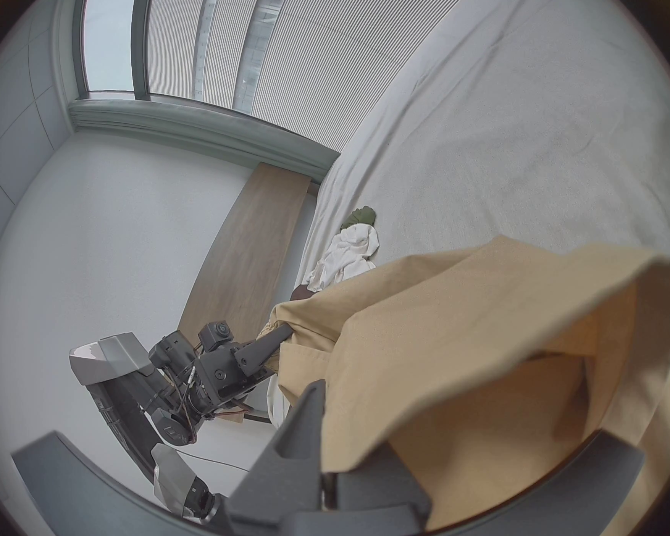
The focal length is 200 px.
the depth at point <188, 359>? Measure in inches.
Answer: 7.8 in.
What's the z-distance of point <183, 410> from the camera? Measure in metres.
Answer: 0.190 m.
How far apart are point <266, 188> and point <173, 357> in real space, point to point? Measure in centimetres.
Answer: 118.8 cm.
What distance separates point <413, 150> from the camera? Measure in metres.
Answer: 0.362 m.
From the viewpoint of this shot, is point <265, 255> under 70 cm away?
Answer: No.
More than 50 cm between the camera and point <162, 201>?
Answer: Yes.
